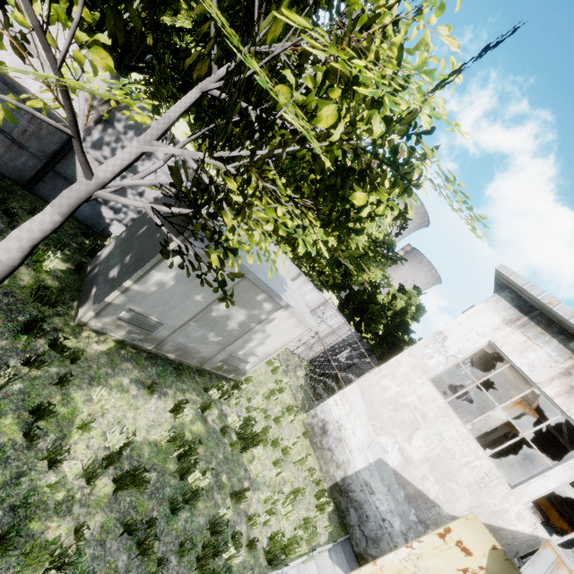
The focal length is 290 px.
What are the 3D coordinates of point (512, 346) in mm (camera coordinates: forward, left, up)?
(10008, -7866, -2080)

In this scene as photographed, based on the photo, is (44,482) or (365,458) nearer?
(44,482)

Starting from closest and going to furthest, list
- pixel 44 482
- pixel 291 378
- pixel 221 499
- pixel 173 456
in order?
pixel 44 482, pixel 173 456, pixel 221 499, pixel 291 378

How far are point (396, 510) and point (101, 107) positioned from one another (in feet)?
47.2

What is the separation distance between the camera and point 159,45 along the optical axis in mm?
7301

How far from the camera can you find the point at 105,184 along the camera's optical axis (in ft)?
13.0

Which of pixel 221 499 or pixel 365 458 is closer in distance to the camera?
pixel 221 499

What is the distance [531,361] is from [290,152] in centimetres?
1093

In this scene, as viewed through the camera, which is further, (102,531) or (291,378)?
(291,378)

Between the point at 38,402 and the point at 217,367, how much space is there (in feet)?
15.6

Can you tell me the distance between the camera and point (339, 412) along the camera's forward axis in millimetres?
11922

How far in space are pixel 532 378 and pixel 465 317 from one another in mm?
2754

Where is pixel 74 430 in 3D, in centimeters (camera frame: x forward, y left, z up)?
(484, 357, -243)

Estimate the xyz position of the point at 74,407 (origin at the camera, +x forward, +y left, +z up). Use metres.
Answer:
(5.07, 3.74, -2.13)

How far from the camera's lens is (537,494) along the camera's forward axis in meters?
8.12

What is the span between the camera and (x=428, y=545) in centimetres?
728

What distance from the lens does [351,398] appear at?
11.9 meters

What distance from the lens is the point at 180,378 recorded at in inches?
308

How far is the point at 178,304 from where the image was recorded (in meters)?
6.67

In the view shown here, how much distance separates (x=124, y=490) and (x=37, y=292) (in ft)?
13.2

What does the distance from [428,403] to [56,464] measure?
35.2 ft

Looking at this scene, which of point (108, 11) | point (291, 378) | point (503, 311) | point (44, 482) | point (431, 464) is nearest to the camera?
point (108, 11)

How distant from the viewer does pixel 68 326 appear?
19.5 ft
